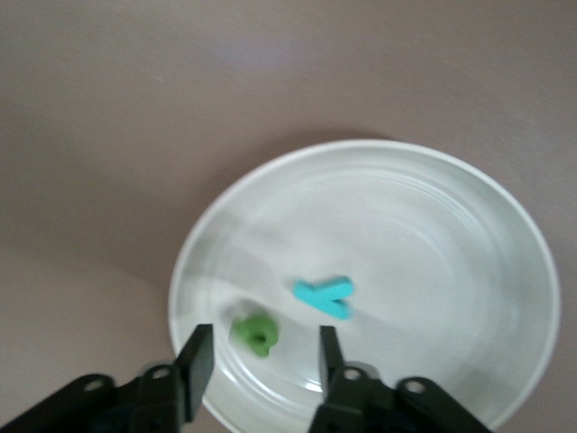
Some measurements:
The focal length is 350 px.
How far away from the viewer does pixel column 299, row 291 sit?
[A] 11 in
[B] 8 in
B
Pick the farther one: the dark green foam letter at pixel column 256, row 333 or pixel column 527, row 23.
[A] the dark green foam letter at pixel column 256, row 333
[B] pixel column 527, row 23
A
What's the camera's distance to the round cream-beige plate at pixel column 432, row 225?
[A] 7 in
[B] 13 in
A
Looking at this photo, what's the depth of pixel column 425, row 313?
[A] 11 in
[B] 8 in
B
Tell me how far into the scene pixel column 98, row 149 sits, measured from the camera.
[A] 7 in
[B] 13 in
A
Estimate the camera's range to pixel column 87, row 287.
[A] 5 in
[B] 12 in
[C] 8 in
C
